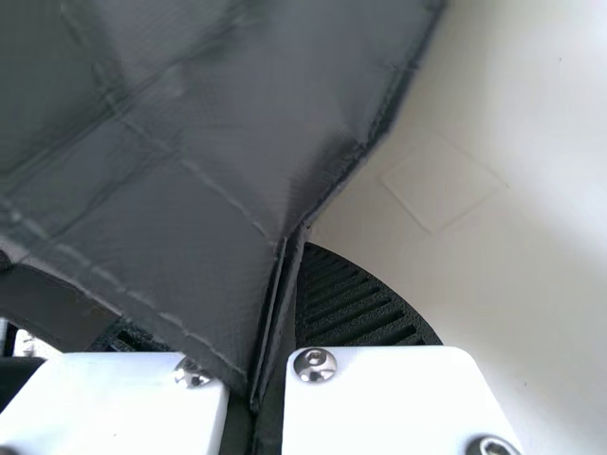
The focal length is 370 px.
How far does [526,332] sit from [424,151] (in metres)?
0.133

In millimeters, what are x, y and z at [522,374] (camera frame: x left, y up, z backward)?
(-101, -69, -171)

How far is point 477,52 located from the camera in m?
0.280

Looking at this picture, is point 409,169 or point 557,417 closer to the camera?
point 557,417

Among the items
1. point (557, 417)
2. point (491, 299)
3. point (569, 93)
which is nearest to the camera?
point (557, 417)

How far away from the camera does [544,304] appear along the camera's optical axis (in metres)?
0.180

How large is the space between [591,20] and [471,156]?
0.126 metres

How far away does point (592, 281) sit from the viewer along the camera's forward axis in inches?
6.93

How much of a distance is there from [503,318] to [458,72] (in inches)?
7.40

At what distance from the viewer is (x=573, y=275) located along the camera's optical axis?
18.1cm

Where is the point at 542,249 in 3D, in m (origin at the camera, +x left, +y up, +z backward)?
(-0.125, -0.012, -0.193)

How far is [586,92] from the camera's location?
224 millimetres

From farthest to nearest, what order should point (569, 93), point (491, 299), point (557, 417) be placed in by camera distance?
point (569, 93), point (491, 299), point (557, 417)

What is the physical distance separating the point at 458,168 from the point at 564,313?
10.4cm

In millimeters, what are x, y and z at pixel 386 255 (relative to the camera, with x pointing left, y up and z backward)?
(-51, -18, -233)

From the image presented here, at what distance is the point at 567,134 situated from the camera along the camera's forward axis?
8.53 inches

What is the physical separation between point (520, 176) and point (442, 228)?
54 millimetres

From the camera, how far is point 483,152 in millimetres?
237

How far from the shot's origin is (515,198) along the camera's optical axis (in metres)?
0.213

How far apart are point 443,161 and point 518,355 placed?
127mm

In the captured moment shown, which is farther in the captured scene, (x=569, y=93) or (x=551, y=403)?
(x=569, y=93)

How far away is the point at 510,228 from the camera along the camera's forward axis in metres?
0.205

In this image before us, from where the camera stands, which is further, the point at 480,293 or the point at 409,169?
the point at 409,169
